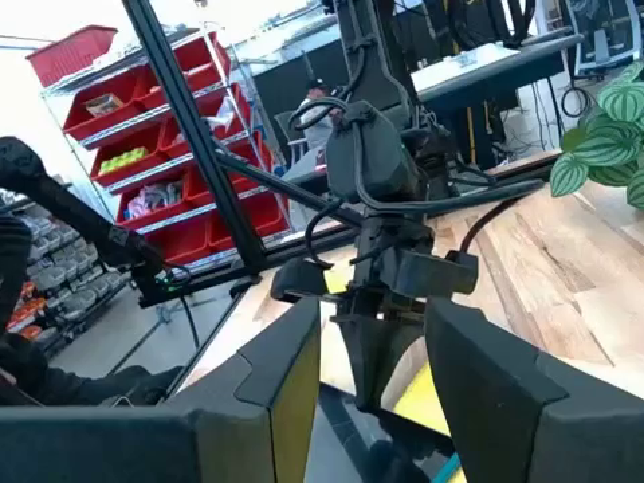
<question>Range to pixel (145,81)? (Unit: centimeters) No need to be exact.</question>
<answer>301cm</answer>
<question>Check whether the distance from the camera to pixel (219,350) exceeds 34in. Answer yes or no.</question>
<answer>no</answer>
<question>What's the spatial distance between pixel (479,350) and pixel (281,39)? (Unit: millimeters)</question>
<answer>3988mm</answer>
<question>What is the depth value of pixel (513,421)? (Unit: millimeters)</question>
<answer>65mm</answer>
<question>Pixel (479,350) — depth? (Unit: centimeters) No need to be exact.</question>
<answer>7cm</answer>
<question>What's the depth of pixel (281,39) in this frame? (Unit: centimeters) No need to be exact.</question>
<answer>366cm</answer>
